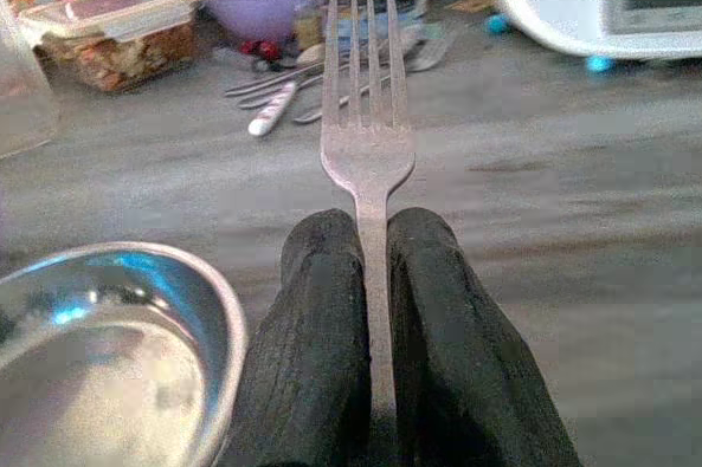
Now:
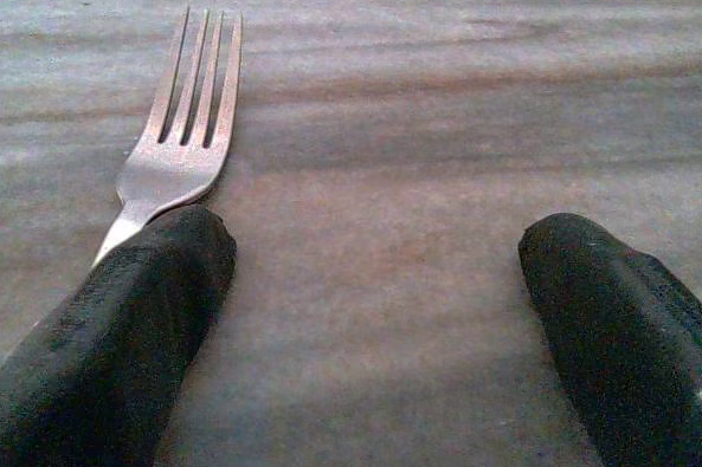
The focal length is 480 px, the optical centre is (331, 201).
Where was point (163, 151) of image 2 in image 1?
hidden
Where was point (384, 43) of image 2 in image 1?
[522, 220]
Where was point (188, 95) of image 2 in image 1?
hidden
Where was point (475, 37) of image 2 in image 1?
[583, 213]
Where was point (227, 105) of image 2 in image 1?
hidden
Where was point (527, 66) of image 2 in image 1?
[623, 232]
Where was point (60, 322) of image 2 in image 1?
on the gripper
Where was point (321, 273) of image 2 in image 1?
hidden
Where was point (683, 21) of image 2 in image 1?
out of view
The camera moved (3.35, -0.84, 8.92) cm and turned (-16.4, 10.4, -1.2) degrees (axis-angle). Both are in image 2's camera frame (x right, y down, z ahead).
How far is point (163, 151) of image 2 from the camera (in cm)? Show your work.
Match in image 1: hidden, so can't triangulate
Estimated depth ≈ 11.4 cm
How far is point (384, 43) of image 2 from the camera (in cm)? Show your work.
Match in image 1: (522, 220)
Lens distortion: small
With the camera's turn undone = (522, 220) rotated by (16.4, -10.4, 1.2) degrees = (431, 86)
Shift in x = 431 − 384 = 47 px
Pixels from centre = 431 − 331 = 100 px
Depth = (focal length × move right − pixels from centre × move ahead) ÷ shift = (480 × 3.35 − 100 × 8.92) ÷ 47 = (1608 − 892) ÷ 47 = 716 ÷ 47 = 15.2 cm
